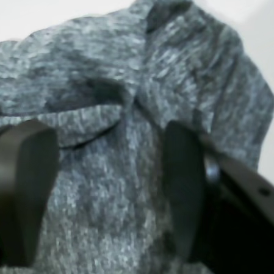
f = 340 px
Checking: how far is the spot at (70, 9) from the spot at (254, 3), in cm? 6.7 centimeters
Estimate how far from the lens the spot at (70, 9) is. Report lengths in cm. 13.3 centimeters
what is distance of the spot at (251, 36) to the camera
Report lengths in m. 0.124 meters
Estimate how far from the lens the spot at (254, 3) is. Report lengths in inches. 4.8 inches
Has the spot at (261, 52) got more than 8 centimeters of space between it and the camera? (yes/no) Yes
